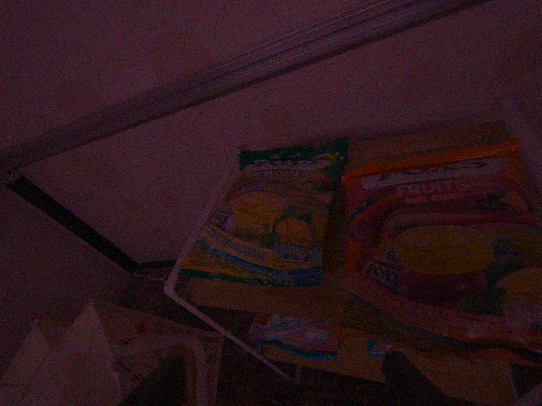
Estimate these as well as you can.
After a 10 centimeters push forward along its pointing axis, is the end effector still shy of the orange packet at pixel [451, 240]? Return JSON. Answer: {"estimate": false}
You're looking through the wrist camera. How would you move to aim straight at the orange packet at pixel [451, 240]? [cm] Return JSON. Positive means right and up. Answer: {"right_cm": 10.3, "up_cm": 0.9}
